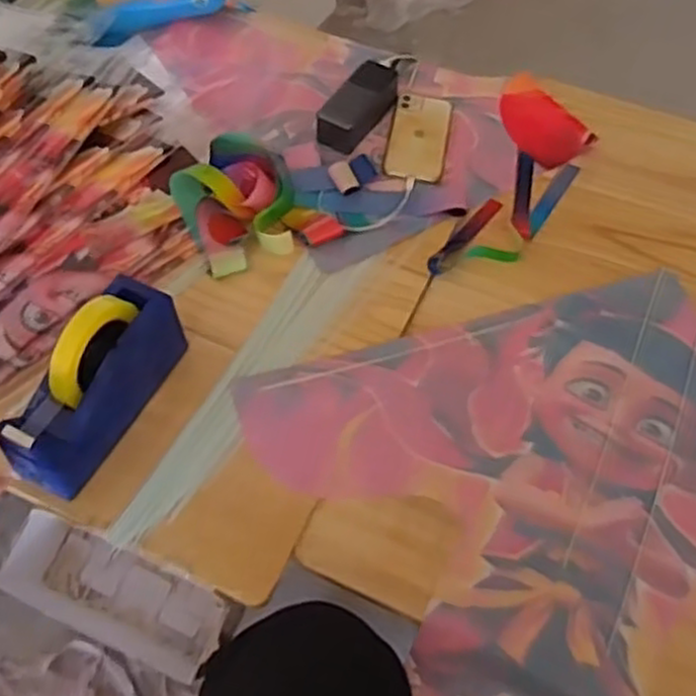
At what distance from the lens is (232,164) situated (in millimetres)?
939

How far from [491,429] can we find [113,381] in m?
0.38

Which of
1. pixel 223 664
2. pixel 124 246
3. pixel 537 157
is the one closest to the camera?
pixel 223 664

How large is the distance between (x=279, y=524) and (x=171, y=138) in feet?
1.71

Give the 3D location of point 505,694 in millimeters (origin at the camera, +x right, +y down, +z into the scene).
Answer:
(139, 306, 684)

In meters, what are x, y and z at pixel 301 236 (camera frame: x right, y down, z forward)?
(-0.054, -0.132, 0.899)

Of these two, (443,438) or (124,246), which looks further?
(124,246)

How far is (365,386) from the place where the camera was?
82.3 centimetres

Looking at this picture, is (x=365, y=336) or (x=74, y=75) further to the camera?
(x=74, y=75)

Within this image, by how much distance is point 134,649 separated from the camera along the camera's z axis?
0.73 meters

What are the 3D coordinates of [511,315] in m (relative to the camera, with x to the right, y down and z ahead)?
(0.186, -0.038, 0.873)

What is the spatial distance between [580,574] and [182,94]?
0.76 meters

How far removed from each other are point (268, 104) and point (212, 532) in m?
0.60

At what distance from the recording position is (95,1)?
1.19 metres

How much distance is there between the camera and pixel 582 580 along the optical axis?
71.5 cm

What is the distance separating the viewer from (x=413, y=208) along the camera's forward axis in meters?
0.94

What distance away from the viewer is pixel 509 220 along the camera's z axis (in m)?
0.93

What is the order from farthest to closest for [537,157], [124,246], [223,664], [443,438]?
[537,157]
[124,246]
[443,438]
[223,664]

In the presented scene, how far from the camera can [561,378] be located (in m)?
0.82

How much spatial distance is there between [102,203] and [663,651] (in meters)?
0.74

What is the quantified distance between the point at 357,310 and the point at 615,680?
17.58 inches

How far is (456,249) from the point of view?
911 mm

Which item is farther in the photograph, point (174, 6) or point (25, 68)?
point (174, 6)
